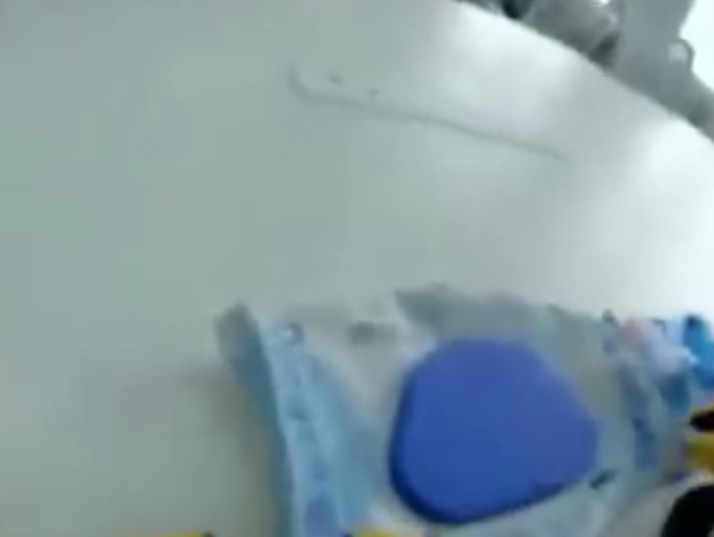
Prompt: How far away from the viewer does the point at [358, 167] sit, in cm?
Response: The depth is 27.8 centimetres.

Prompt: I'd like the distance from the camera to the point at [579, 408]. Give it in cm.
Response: Its depth is about 19.4 centimetres.

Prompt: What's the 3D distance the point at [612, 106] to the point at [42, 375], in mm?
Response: Straight line: 907 millimetres.

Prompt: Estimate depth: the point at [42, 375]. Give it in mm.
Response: Roughly 135 millimetres.

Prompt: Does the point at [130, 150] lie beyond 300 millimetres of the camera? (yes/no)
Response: No.

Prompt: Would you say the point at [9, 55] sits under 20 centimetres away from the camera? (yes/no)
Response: No.

